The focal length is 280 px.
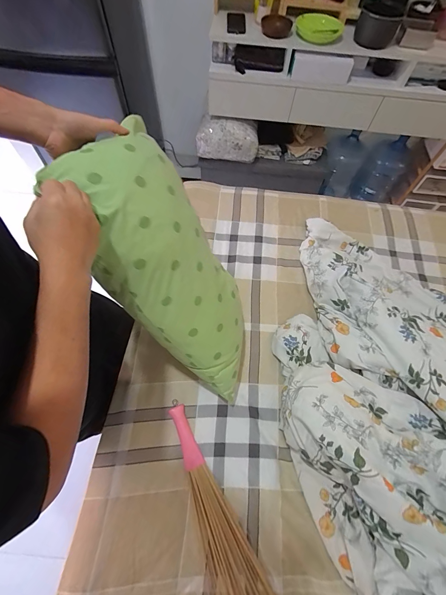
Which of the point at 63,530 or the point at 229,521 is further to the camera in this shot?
the point at 63,530

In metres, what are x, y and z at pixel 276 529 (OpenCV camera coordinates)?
(0.126, 0.541, 0.645)

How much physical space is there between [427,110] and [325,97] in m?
0.436

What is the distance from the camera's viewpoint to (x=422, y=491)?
58.7 cm

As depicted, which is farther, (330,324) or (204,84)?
(204,84)

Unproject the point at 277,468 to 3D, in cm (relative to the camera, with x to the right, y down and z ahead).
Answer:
(14.1, 44.6, 72.0)

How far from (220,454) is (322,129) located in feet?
5.463

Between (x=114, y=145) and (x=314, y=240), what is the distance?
0.733m

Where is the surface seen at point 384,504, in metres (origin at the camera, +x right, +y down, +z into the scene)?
(0.323, 0.415, 0.553)

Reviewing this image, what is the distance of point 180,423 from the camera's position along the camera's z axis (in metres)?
0.744

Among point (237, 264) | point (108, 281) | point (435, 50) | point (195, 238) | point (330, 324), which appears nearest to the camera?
point (108, 281)

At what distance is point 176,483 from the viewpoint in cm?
68.0

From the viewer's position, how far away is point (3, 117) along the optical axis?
0.420 metres

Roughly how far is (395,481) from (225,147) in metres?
1.486

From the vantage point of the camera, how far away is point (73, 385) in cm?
33.0

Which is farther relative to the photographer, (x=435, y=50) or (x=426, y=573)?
(x=435, y=50)

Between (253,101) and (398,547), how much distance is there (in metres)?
1.635

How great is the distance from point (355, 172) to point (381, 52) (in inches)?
24.48

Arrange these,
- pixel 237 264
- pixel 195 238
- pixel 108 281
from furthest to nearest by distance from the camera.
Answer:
pixel 237 264, pixel 195 238, pixel 108 281

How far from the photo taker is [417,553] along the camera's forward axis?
0.532 metres

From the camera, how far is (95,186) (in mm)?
434

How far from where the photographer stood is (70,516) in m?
1.069

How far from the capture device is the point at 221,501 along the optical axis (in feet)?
2.201
